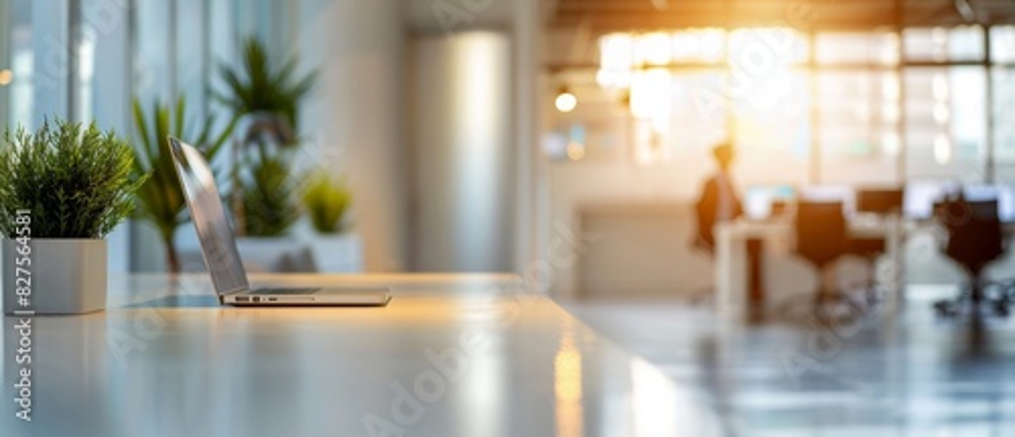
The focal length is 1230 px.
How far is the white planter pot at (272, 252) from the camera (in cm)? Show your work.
Opposite edges: (239, 254), (313, 254)
Actual span ~ 33.3 cm
Span in pixels = 313 - 239 = 74 px
Distance from the camera = focal length * actual span / span in pixels = 1230 * 33.3 / 74 = 553.5 cm
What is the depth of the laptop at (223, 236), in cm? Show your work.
Opposite edges: (168, 139), (389, 301)
Actual span ~ 40.4 cm
Span in pixels = sqrt((389 - 168)**2 + (301 - 139)**2) = 274 px
Distance from the camera = focal length * actual span / span in pixels = 1230 * 40.4 / 274 = 181.4 cm
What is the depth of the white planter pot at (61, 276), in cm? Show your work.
Opposite edges: (3, 275), (107, 275)
Actual span ~ 12.9 cm
Span in pixels = 107 - 3 = 104 px
Distance from the camera = focal length * actual span / span in pixels = 1230 * 12.9 / 104 = 152.6 cm
